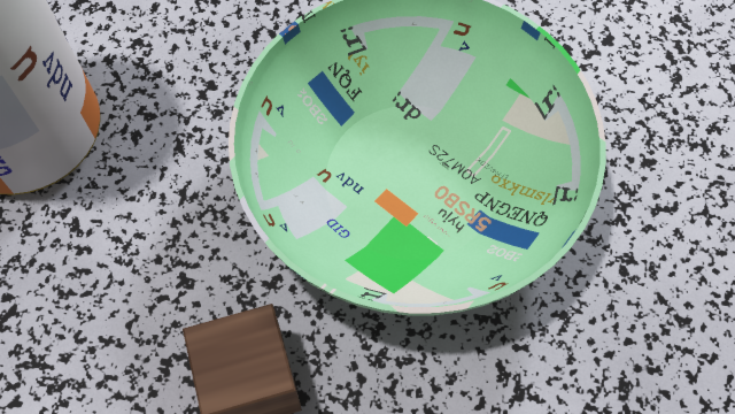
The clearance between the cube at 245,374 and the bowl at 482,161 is 1 cm.
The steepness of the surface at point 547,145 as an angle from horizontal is 43°.
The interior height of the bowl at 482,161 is 3 cm.
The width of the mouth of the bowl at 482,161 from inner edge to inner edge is 11 cm.
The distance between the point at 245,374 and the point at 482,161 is 11 cm.
